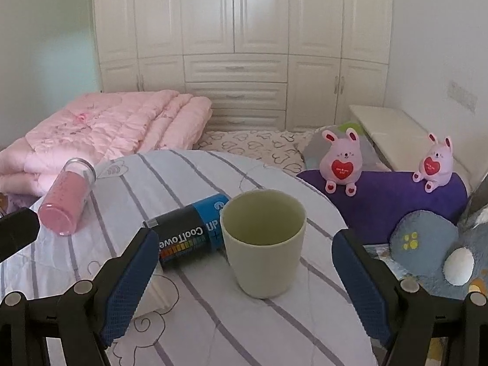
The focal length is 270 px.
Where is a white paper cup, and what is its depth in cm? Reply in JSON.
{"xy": [262, 224], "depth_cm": 28.2}
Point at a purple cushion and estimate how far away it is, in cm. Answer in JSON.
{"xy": [385, 197], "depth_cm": 66.0}
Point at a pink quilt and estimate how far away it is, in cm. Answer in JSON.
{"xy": [97, 128], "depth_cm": 112.7}
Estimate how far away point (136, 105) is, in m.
1.38
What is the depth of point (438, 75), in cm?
112.1
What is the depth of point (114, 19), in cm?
180.5
